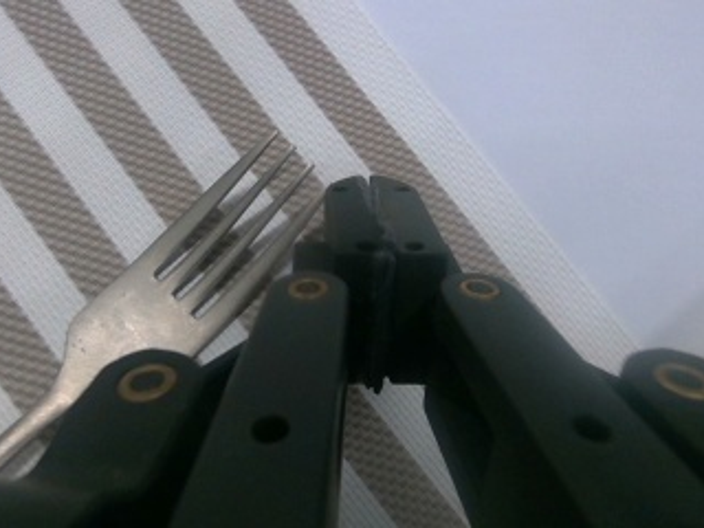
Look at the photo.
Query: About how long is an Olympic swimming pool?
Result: 50 metres
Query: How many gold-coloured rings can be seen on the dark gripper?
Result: Four rings
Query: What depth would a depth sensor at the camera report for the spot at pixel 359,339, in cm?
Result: 8.5 centimeters
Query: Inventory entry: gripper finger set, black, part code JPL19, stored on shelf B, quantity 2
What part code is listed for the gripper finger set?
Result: JPL19
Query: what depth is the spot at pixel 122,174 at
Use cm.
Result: 10.4 centimeters
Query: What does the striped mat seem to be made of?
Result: It seems to be made of a woven, textile-like material.
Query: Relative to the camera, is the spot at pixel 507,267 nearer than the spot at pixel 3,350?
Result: nope
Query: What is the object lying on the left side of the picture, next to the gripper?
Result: It is a fork.
